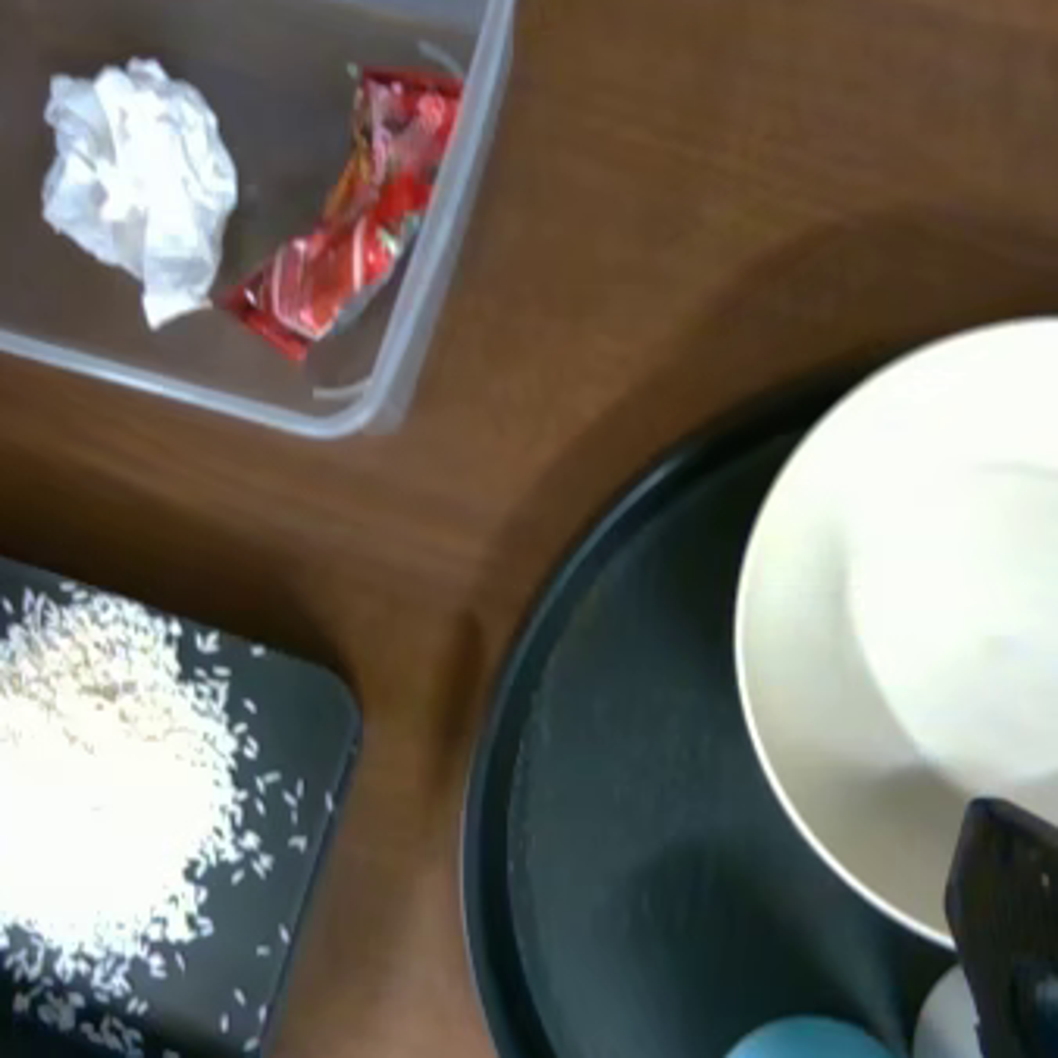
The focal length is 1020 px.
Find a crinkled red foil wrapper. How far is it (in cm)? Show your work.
Pixel: (298, 298)
Endpoints: (272, 339), (437, 76)
Span in pixels = √((437 - 272)² + (339 - 76)²) = 310 px
Physical span ≈ 11.4 cm
Distance = focal length · physical span / span in pixels = 1020 · 11.4 / 310 = 37.5 cm
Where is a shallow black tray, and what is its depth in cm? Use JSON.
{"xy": [668, 924], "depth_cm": 37.0}
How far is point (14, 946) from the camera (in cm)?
39.3
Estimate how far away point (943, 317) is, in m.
0.375
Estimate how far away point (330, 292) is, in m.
0.366
